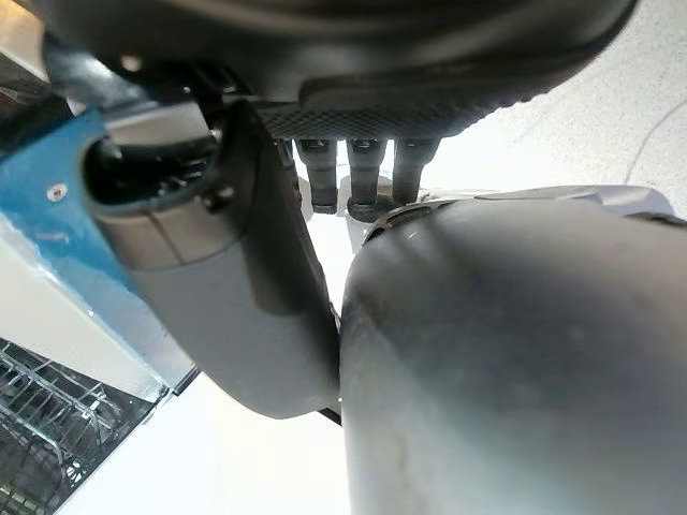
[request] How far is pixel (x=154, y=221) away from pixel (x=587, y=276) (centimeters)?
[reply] About 6.6 cm apart.
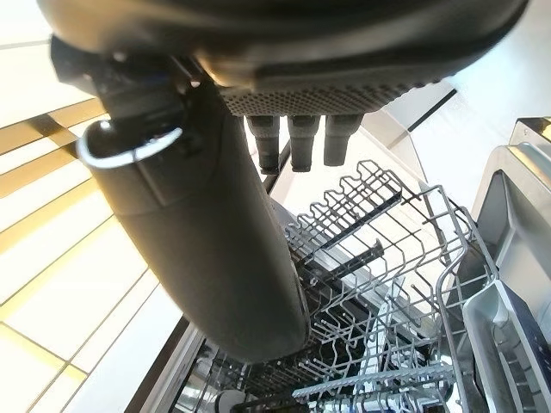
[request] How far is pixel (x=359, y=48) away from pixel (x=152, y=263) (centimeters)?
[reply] About 6.4 cm apart.
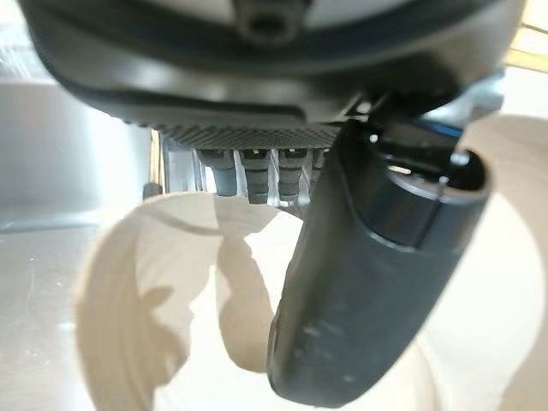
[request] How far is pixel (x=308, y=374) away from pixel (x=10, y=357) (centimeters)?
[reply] About 34.9 cm apart.
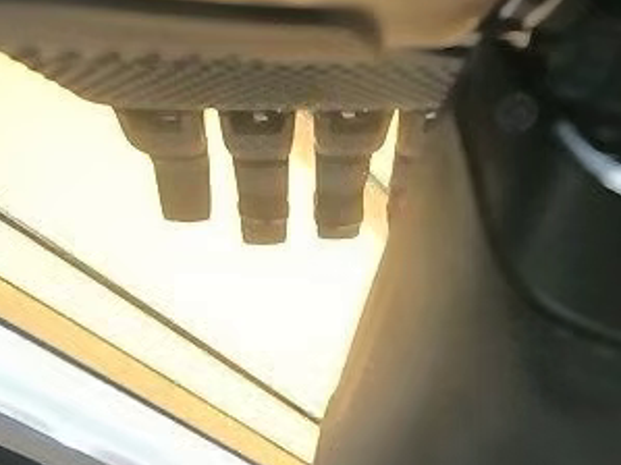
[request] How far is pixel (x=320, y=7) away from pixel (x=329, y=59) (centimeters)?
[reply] About 0.9 cm apart.
